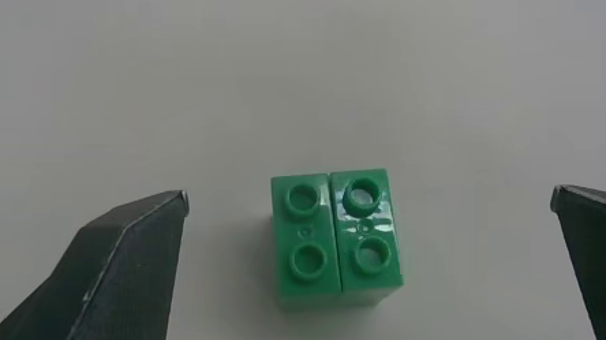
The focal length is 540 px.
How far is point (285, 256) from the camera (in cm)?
14.5
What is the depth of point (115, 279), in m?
0.067
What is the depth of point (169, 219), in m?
0.092
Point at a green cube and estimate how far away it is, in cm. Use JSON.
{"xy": [307, 266], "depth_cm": 14.4}
